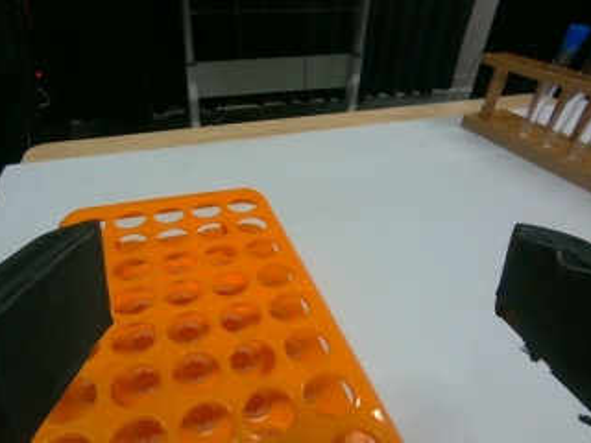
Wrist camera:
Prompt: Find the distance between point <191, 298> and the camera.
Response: Depth: 18.7 centimetres.

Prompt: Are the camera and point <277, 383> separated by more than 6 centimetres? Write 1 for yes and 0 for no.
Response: 1

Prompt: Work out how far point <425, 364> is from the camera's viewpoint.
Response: Roughly 22.1 centimetres from the viewpoint.

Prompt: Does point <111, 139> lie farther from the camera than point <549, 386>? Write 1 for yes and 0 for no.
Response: 1

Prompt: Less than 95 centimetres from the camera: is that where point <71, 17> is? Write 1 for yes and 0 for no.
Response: 0

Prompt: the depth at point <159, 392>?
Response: Looks like 14.5 centimetres.

